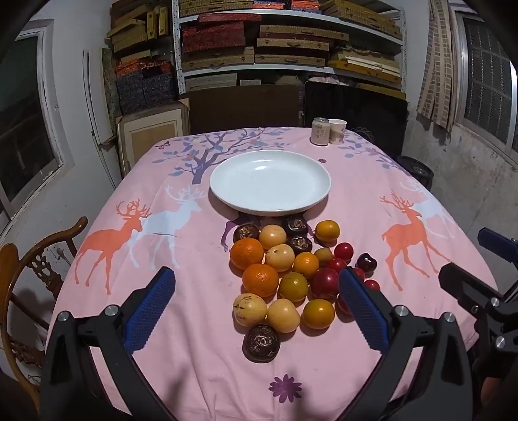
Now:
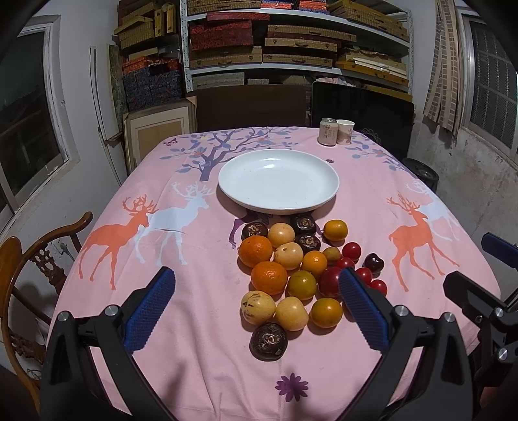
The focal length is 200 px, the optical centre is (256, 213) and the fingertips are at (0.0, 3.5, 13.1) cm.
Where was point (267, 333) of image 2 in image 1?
[259, 335]
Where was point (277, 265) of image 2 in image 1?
[268, 267]
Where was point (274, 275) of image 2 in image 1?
[265, 277]
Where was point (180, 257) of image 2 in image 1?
[173, 261]
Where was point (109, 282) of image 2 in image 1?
[104, 287]
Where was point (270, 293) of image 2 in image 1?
[262, 295]
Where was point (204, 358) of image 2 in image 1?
[198, 360]
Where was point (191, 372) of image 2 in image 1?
[186, 374]
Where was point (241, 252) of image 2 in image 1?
[232, 255]
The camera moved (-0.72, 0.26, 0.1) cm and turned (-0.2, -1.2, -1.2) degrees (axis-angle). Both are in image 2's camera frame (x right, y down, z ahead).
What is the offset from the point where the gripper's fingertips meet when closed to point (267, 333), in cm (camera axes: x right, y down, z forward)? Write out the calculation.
Match in image 1: (259, 335)
Lens distortion: too large to triangulate
Estimated depth ≈ 18.4 cm
Right of the camera ≈ 1.2 cm
Down from the camera ≈ 12.8 cm
Offset = (right, down, depth) − fingertips = (1.2, 12.8, 18.4) − (0.0, 3.5, 13.1) = (1.2, 9.3, 5.3) cm
Between the fingers? no
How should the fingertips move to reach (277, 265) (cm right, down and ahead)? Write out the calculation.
Match in image 1: (268, 267)
Lens distortion: small
With the camera's turn undone = (268, 267) rotated by (0.2, 1.2, 1.2) degrees = (271, 267)
Shift in x = 271 − 277 = -6 px, too small to triangulate
Estimated depth ≈ 24.4 cm
Right of the camera ≈ 2.6 cm
Down from the camera ≈ 6.5 cm
Offset = (right, down, depth) − fingertips = (2.6, 6.5, 24.4) − (0.0, 3.5, 13.1) = (2.6, 3.0, 11.3) cm
Between the fingers? no
